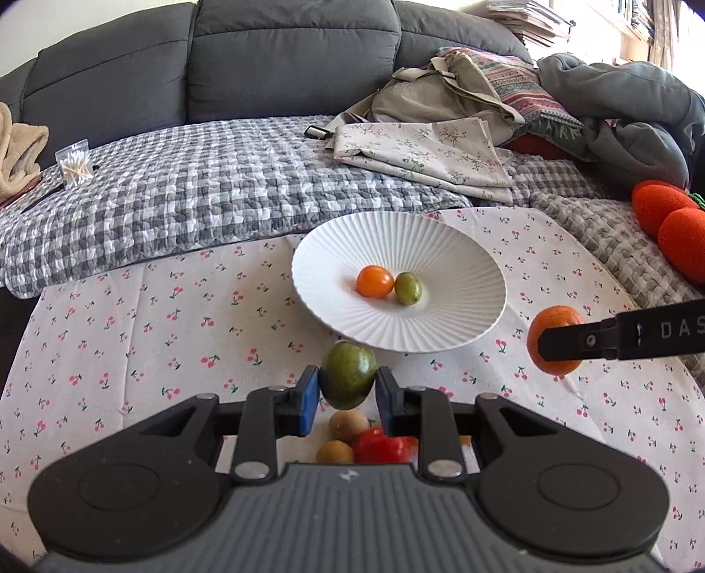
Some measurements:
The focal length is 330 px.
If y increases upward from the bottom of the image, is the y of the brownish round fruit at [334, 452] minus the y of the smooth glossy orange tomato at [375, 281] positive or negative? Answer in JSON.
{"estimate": "negative"}
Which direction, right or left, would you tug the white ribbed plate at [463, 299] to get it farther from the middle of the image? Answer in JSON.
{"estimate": "right"}
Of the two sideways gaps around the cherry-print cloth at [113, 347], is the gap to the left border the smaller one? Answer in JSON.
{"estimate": "yes"}
